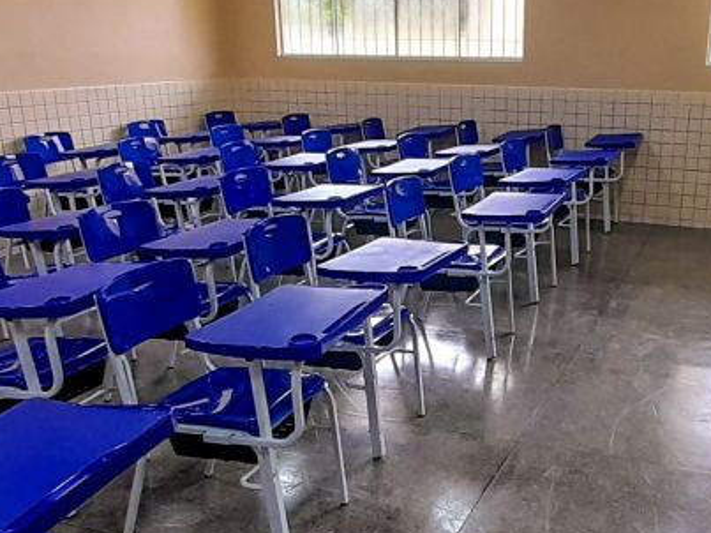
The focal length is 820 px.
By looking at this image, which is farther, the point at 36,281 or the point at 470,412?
the point at 470,412

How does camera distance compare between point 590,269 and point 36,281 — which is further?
point 590,269

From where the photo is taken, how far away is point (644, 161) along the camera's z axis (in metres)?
7.54

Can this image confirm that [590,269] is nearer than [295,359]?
No

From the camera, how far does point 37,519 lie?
1.27 metres

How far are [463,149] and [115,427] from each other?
5175 mm

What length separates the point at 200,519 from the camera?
9.05ft

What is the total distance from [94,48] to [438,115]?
10.9ft

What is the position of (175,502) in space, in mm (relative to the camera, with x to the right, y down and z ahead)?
(-646, 845, 2864)

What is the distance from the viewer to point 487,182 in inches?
269

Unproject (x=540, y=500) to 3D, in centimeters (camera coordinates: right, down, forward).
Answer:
(64, 82, 294)

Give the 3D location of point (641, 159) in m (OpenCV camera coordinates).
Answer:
(2.45, -0.92, 7.55)

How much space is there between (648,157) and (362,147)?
2.74 m

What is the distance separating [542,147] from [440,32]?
61.2 inches

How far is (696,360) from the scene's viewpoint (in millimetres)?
4275

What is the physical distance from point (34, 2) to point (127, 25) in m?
1.15

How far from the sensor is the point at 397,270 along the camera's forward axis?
3.09 meters

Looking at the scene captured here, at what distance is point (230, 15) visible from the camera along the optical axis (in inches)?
346

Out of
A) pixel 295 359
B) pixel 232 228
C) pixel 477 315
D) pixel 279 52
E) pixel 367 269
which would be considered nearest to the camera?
pixel 295 359

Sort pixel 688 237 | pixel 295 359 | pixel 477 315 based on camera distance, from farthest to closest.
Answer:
pixel 688 237 > pixel 477 315 > pixel 295 359

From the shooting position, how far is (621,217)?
773cm

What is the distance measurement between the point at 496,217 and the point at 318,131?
2841mm

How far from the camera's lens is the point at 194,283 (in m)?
2.83
